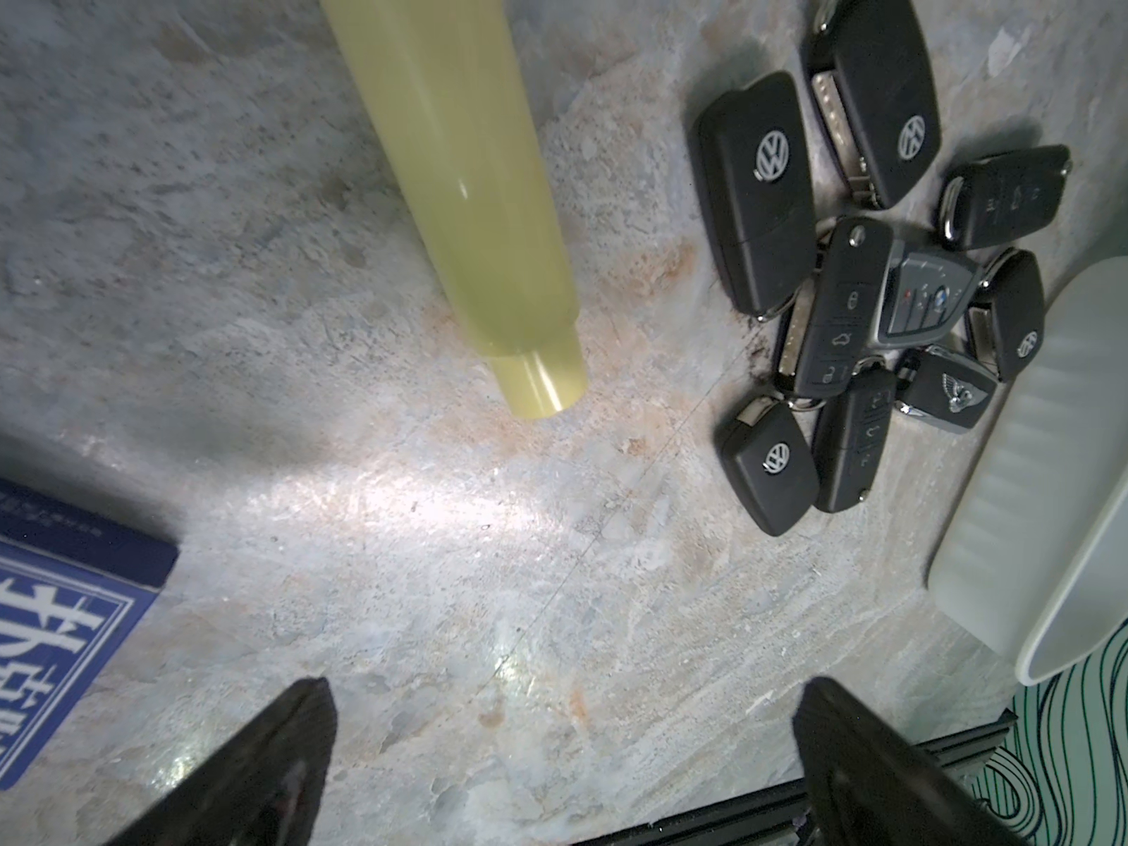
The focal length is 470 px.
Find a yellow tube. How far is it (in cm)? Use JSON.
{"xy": [430, 57], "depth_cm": 8.5}
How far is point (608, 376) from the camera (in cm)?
16.1
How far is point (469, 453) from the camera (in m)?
0.150
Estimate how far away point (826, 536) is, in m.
0.256
